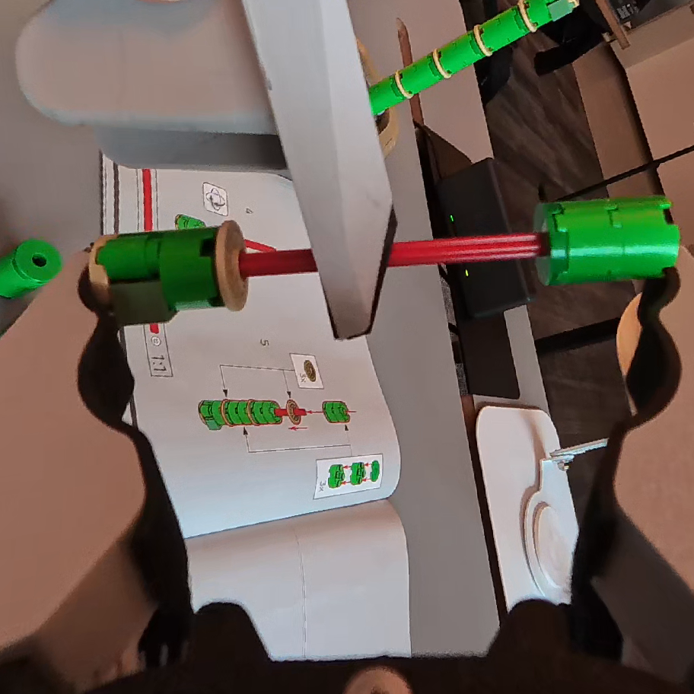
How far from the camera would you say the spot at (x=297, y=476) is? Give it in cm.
The depth is 30.7 cm.
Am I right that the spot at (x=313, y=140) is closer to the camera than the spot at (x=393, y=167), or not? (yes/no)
yes
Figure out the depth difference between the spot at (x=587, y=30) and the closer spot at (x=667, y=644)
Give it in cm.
Roughly 236.7 cm.
